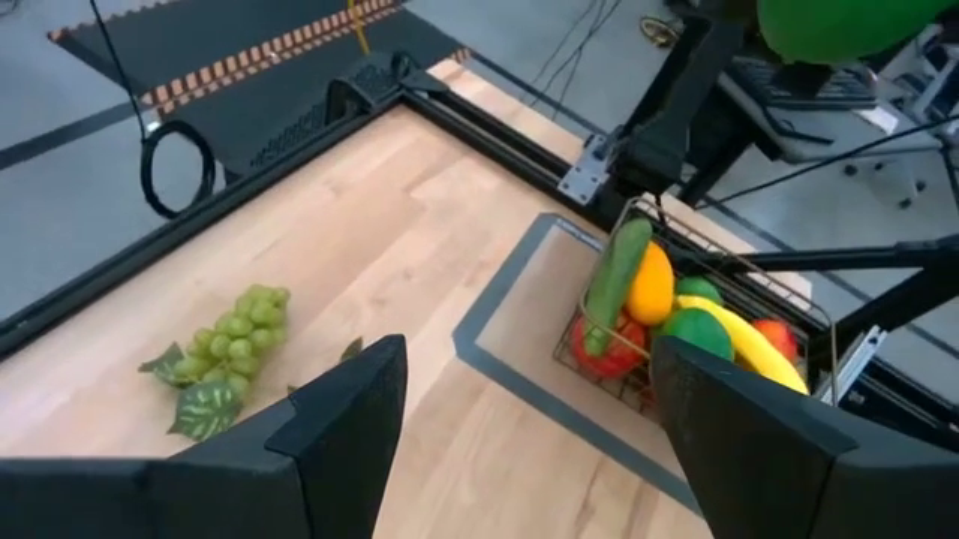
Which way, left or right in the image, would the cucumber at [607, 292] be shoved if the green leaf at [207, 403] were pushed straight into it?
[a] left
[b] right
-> b
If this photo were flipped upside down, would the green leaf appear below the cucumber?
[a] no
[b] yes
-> a
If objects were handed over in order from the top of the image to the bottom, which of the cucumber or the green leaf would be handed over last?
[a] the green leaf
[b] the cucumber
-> a
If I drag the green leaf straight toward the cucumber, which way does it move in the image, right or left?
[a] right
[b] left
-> a
